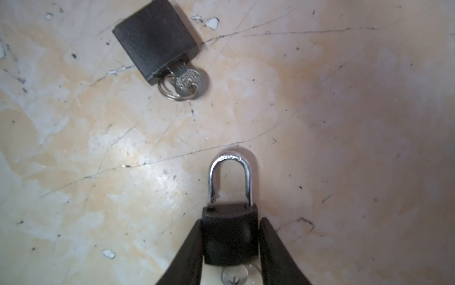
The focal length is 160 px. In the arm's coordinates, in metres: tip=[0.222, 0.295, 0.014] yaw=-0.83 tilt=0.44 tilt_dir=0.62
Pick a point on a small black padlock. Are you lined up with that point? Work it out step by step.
Small black padlock: pixel (230, 237)
Spot straight below the gripper: (228, 230)
Gap right in the picture ≈ 0.000 m
Gap up in the picture ≈ 0.003 m
Picture right, in the arm's axes = (cos(yaw), sin(yaw)) = (cos(-0.83), sin(-0.83)) = (0.675, -0.738)
Picture up, in the arm's axes = (-sin(yaw), cos(yaw)) = (0.738, 0.675)
Move = gap right × picture right + gap up × picture up = 0.000 × (0.675, -0.738) + 0.003 × (0.738, 0.675) = (0.002, 0.002) m
New position = tip + move = (0.222, 0.295) + (0.002, 0.002) = (0.224, 0.297) m
Distance to move = √(0.002² + 0.002²) = 0.003 m
Lined up (within 0.02 m)? 0.003 < 0.02, so yes
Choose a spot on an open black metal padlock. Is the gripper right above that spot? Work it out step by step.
Open black metal padlock: pixel (157, 39)
Spot straight below the gripper: (228, 230)
Gap right in the picture ≈ -0.035 m
Gap up in the picture ≈ 0.096 m
Picture right, in the arm's axes = (cos(yaw), sin(yaw)) = (cos(-0.83), sin(-0.83)) = (0.675, -0.738)
Picture up, in the arm's axes = (-sin(yaw), cos(yaw)) = (0.738, 0.675)
Move = gap right × picture right + gap up × picture up = -0.035 × (0.675, -0.738) + 0.096 × (0.738, 0.675) = (0.047, 0.091) m
New position = tip + move = (0.222, 0.295) + (0.047, 0.091) = (0.269, 0.386) m
Distance to move = √(0.047² + 0.091²) = 0.102 m
Lined up (within 0.02 m)? 0.102 ≥ 0.02, so no
